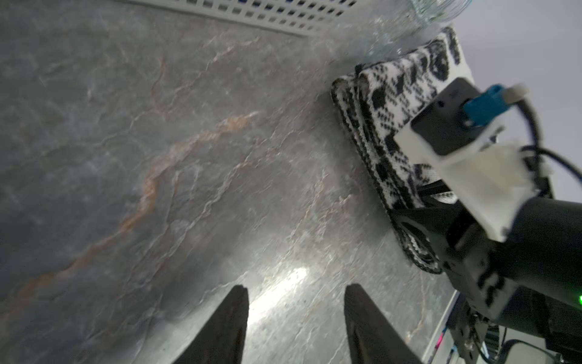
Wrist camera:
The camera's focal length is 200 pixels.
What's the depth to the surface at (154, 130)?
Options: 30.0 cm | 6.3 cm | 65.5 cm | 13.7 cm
13.7 cm
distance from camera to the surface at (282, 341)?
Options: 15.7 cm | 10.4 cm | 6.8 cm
15.7 cm
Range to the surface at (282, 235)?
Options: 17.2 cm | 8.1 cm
17.2 cm
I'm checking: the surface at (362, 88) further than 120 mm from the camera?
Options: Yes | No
Yes
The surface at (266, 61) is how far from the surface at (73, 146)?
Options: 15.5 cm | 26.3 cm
15.5 cm
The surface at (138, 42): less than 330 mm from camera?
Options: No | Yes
Yes
